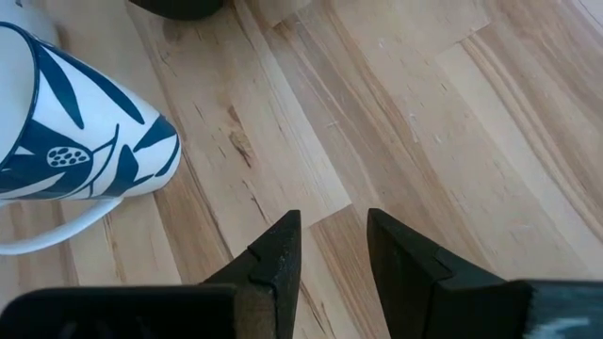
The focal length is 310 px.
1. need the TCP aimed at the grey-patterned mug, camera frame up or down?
up
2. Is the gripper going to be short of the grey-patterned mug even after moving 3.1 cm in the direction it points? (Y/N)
Y
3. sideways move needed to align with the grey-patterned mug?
12.1 cm to the left
